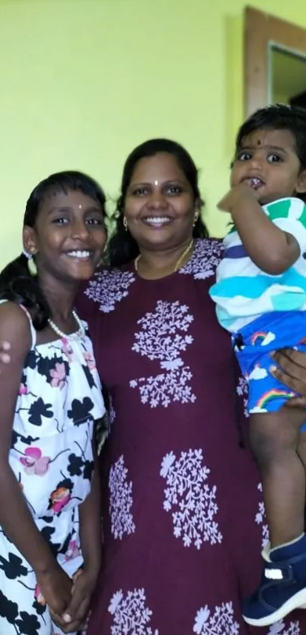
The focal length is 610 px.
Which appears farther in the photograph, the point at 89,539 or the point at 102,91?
the point at 102,91

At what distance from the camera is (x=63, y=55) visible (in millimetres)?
1968

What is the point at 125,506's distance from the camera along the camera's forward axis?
1.22m

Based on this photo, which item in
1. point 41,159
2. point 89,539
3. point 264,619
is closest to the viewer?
point 264,619

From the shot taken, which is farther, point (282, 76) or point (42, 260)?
point (282, 76)

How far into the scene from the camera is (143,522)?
1.18 meters

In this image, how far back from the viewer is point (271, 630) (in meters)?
1.17

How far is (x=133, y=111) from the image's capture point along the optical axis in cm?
202

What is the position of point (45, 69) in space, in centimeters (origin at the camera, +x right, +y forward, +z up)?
(-34, 196, 80)

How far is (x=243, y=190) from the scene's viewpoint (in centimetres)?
114

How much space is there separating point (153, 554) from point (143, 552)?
0.07 ft

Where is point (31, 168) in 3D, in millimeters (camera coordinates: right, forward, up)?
(-387, 1951, 476)

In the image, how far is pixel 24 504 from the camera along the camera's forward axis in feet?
3.70

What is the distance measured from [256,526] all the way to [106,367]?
1.42 ft

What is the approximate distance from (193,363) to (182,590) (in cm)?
42

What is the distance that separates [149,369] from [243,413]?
0.22m

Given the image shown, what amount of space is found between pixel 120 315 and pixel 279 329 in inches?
14.2

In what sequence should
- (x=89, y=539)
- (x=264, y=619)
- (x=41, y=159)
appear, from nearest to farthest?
(x=264, y=619) < (x=89, y=539) < (x=41, y=159)

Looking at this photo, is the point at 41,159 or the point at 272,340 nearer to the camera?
the point at 272,340

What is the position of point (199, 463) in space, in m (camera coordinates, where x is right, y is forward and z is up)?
(0.09, 1.18, -0.28)

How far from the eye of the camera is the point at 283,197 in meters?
1.18

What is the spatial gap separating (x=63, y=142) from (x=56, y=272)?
86 cm

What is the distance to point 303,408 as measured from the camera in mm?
1154
